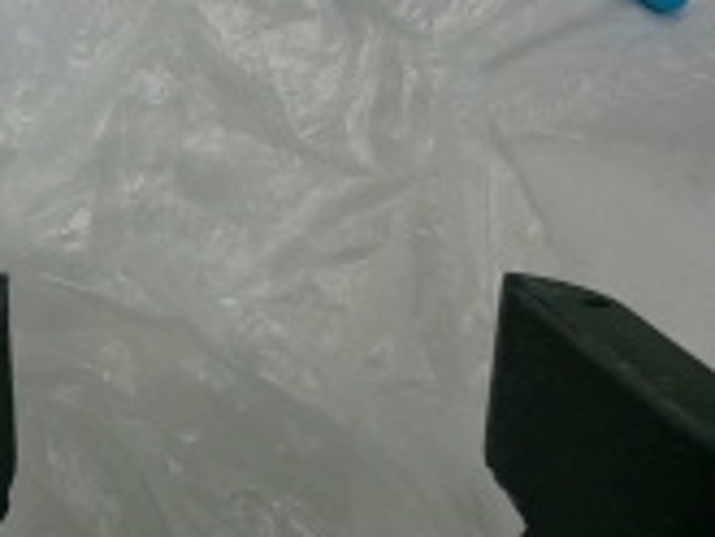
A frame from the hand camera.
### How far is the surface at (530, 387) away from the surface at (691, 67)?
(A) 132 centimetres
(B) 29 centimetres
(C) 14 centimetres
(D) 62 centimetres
(C) 14 centimetres

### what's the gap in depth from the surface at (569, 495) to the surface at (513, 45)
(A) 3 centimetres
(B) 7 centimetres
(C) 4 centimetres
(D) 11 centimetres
(D) 11 centimetres

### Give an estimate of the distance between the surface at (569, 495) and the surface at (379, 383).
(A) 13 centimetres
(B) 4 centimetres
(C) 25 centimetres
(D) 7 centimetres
(D) 7 centimetres

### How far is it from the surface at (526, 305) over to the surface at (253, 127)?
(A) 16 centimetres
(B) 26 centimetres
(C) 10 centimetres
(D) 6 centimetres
(C) 10 centimetres

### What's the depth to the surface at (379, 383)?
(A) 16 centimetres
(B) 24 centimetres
(A) 16 centimetres

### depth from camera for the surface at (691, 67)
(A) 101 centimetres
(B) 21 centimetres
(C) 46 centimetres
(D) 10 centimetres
(B) 21 centimetres

